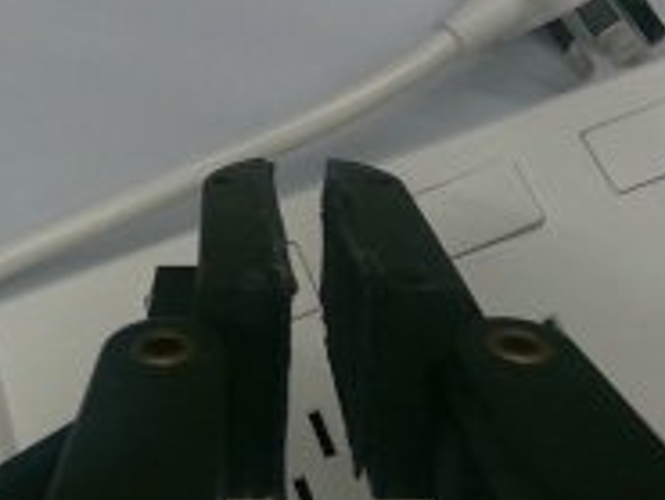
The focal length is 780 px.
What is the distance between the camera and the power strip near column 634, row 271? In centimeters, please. around 14.6cm
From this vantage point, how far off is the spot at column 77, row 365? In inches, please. around 5.3in
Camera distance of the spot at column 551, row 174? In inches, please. around 6.0in
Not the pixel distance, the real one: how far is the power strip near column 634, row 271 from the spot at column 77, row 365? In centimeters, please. around 9.9cm
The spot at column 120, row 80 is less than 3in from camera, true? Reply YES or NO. NO
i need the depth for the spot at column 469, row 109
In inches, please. around 7.2in
